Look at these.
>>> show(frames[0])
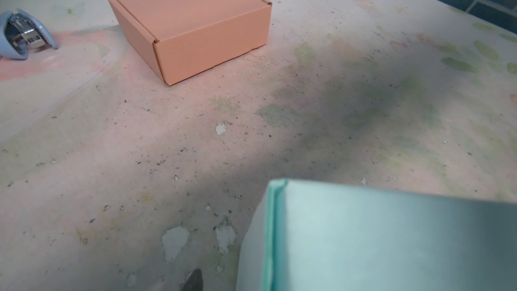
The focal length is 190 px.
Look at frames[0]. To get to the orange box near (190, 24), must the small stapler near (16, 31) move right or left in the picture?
right

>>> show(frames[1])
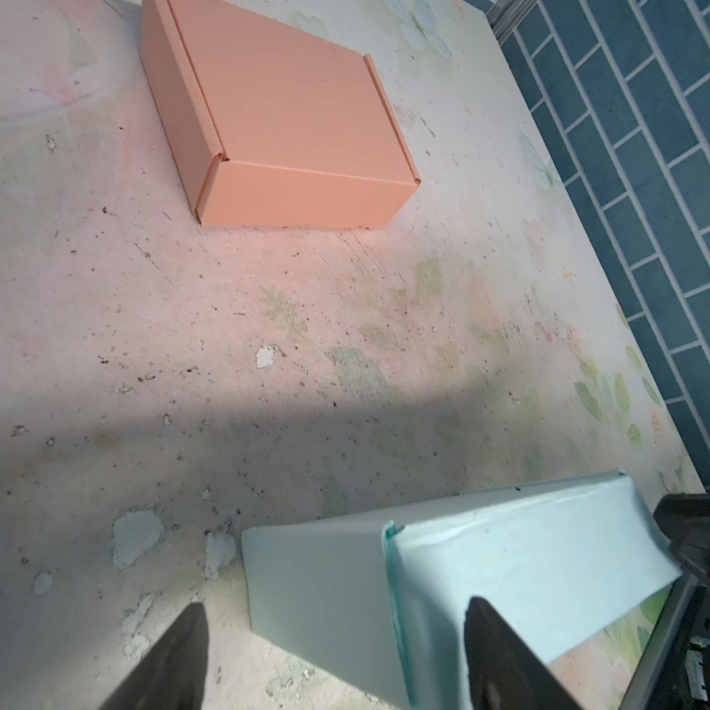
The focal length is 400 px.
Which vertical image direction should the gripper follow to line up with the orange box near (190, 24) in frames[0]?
up

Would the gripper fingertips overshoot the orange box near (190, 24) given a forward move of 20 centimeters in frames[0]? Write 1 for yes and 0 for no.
1

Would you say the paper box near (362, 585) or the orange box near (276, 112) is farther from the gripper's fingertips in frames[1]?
the orange box

